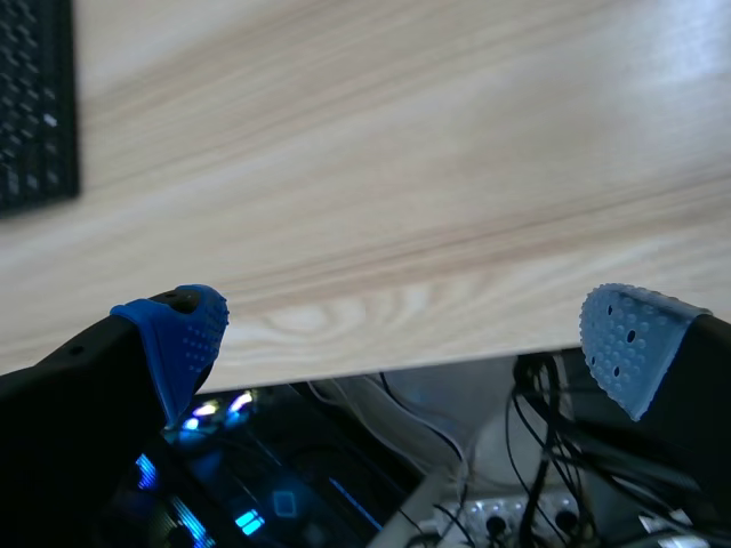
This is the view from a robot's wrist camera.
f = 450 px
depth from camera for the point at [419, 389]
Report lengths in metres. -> I'd estimate 0.954m.
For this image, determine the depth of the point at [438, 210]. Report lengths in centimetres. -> The point at [438, 210] sits about 19.4cm away.
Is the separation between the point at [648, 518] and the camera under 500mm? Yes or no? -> yes
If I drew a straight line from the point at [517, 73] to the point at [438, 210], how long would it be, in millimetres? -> About 64mm, straight-line.
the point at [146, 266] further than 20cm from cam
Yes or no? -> yes
